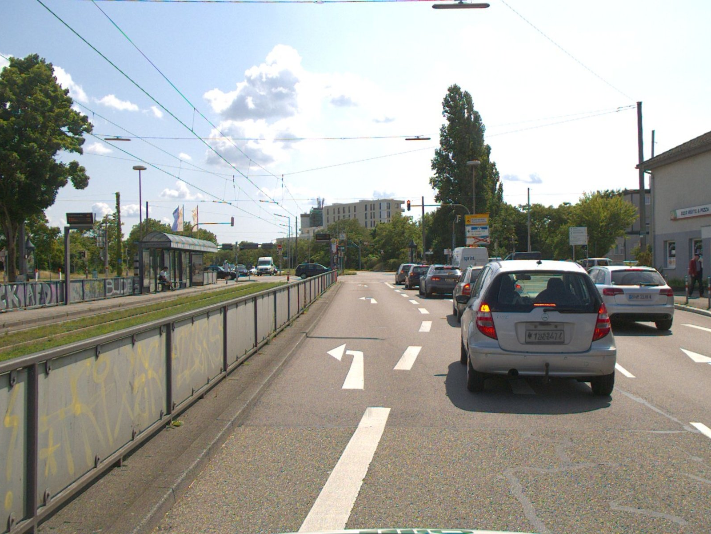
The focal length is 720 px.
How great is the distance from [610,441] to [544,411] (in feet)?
4.20

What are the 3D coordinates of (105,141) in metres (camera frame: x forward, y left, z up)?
(47.17, 16.25, 7.78)

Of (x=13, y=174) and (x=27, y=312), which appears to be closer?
(x=27, y=312)

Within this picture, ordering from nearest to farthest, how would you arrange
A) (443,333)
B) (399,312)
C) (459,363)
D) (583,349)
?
1. (583,349)
2. (459,363)
3. (443,333)
4. (399,312)

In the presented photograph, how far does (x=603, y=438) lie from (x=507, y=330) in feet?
6.30

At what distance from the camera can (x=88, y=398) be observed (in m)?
4.57

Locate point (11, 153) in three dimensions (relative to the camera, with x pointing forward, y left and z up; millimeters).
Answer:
(41415, 19536, 6129)

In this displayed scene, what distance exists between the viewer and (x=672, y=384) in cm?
937

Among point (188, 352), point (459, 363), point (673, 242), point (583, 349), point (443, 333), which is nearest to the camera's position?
point (188, 352)

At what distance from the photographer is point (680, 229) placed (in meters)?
37.7

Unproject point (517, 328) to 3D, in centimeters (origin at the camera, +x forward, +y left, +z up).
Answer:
(822, -187, -67)

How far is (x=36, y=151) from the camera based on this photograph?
133ft

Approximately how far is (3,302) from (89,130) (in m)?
26.1

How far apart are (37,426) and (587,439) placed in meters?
4.56

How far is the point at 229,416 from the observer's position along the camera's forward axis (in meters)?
6.83

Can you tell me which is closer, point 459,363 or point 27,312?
point 459,363

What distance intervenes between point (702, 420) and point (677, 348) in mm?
6432

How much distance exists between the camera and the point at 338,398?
8247 millimetres

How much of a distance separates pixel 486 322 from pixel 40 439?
531 cm

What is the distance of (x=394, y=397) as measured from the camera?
8340 mm

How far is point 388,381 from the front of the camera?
31.3ft

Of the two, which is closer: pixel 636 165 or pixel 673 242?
pixel 673 242

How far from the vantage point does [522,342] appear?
8.08 metres
